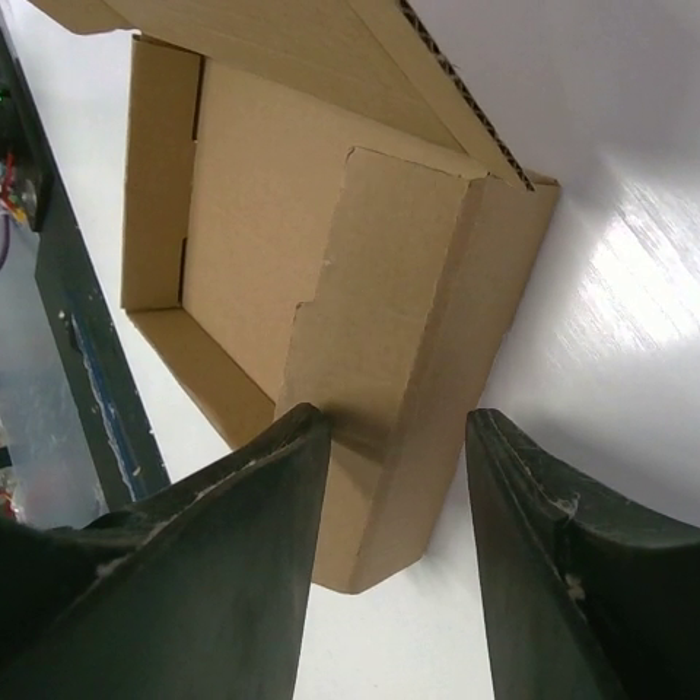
Approach-axis distance from fingertips to the box @ [336, 226], please. Answer in a sentence.
Ignoring sideways offset, the box @ [336, 226] is ahead of the fingertips along the approach axis by 0.030 metres.
My fingers vs the box @ [336, 226]: how far apart, left to right? Answer in a sentence.
Measured left/right from the fingertips, the box @ [336, 226] sits 0.014 metres left.
